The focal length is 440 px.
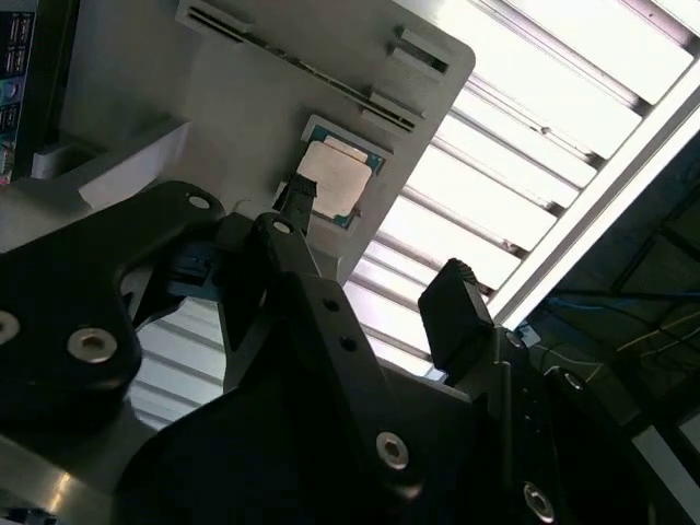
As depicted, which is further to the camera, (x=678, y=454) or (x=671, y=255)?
(x=671, y=255)

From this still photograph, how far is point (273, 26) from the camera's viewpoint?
0.24 m

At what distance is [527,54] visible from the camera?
0.26 m

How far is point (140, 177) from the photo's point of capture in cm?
23.3

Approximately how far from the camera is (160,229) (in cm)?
9.1

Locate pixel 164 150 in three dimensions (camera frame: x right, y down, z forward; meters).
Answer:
(-0.108, -0.064, 0.254)

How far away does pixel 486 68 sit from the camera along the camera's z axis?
0.26m

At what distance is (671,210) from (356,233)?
1187mm

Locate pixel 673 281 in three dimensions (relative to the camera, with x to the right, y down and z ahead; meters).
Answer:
(0.928, 0.064, 1.223)

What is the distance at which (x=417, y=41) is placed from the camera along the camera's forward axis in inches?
8.94

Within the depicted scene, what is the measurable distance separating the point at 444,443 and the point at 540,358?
1.46 meters

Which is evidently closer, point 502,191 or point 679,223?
point 502,191

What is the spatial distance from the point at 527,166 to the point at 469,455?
0.25 meters

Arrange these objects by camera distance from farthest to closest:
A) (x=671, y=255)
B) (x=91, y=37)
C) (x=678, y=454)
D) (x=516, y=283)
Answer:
(x=671, y=255), (x=678, y=454), (x=516, y=283), (x=91, y=37)

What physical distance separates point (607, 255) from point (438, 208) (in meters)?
1.11

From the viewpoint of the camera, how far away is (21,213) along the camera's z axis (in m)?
0.15

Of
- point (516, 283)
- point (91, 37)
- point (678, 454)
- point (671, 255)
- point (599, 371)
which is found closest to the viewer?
point (91, 37)

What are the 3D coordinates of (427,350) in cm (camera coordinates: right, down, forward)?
(6.7, 7.7, 36.8)

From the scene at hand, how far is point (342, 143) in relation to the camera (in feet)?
0.87

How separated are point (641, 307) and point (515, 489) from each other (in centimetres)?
144.9

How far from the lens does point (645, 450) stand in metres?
1.48

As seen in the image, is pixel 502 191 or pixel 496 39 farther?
pixel 502 191

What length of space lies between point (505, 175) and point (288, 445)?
26.7 centimetres
